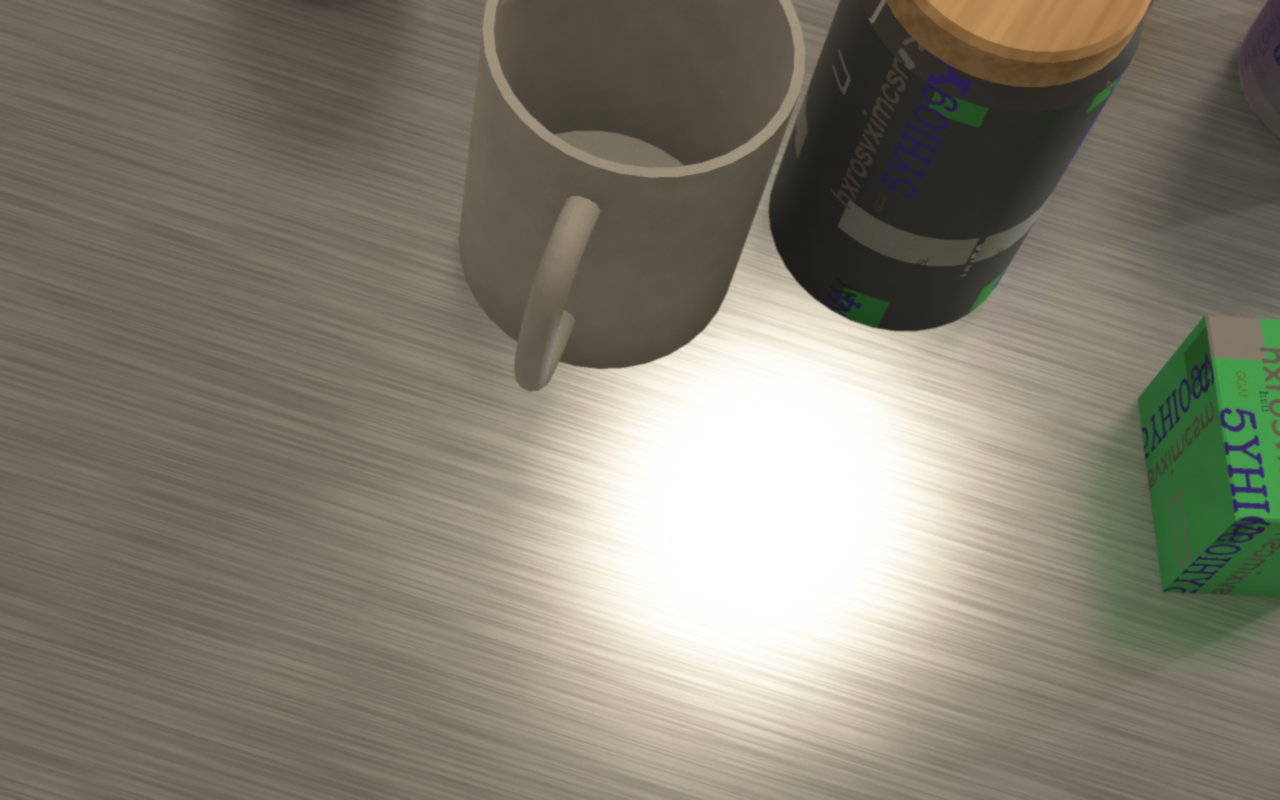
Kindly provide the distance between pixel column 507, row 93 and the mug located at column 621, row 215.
0.045m
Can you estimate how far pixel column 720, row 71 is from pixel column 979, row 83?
0.105m
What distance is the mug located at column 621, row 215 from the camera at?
0.557m
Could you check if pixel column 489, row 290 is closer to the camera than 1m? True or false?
true
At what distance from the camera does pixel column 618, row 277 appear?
0.587m
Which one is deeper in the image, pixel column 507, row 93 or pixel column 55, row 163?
pixel column 55, row 163
